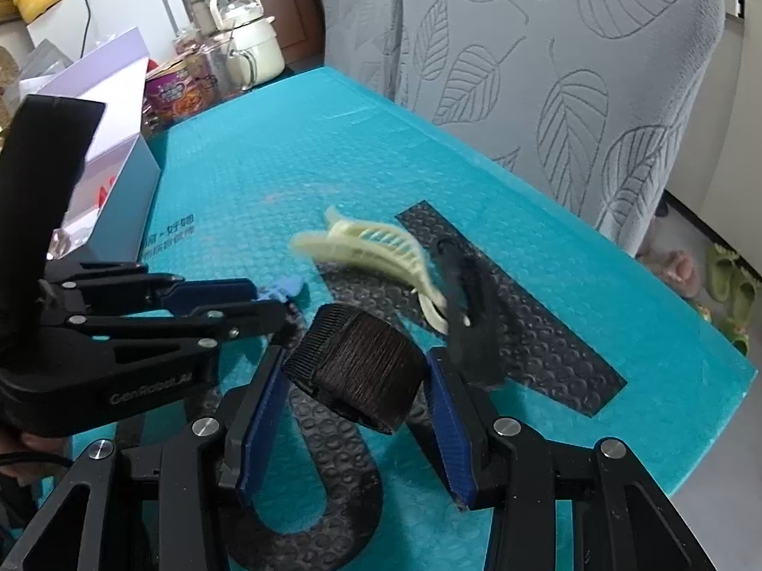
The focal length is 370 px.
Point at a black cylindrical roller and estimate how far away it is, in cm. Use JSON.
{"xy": [356, 367], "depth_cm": 9.4}
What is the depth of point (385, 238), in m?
0.197
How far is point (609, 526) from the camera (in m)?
0.042
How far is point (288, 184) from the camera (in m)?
0.299
